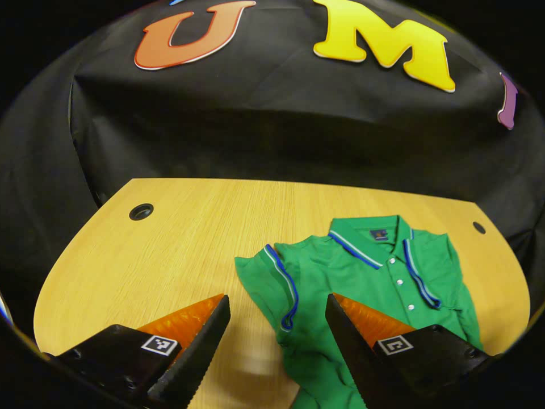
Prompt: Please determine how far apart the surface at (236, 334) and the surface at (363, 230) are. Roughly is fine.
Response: about 22 cm

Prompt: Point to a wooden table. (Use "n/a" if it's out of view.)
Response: (179, 244)

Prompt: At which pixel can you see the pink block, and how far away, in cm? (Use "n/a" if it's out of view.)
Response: n/a

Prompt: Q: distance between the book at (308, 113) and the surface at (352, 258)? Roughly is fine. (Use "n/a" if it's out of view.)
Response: n/a

